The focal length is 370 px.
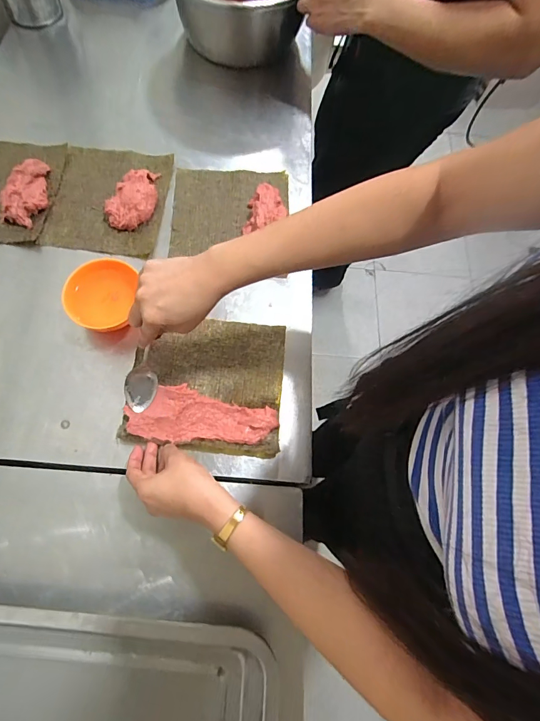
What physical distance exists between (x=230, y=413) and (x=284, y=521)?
0.475 feet

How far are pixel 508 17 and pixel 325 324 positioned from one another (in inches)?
40.77

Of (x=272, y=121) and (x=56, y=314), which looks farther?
(x=272, y=121)

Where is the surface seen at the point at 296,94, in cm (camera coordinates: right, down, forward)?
(4.2, -51.3, 74.1)

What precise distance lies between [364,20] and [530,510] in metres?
0.690

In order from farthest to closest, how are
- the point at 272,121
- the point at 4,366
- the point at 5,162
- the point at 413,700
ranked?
1. the point at 272,121
2. the point at 5,162
3. the point at 4,366
4. the point at 413,700

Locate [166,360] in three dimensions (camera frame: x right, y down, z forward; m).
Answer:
(-0.146, 0.000, 0.492)

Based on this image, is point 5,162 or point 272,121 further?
point 272,121

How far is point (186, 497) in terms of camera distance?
357 millimetres

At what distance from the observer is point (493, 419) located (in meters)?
0.202

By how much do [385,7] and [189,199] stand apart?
37.7 centimetres

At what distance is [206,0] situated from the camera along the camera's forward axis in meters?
0.598

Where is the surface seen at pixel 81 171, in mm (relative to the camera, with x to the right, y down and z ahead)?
(-318, -313, 587)

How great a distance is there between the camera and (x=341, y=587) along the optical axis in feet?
0.985

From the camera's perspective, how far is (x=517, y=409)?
0.634ft

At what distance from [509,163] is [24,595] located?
2.005 feet

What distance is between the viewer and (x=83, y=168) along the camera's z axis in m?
0.590

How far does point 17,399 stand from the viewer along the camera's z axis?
446 millimetres

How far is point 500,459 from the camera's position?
0.633 ft

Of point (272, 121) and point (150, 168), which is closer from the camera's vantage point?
point (150, 168)

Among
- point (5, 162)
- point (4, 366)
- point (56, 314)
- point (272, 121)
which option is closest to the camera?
point (4, 366)

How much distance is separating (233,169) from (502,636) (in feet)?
2.172

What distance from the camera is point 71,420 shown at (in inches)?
17.62
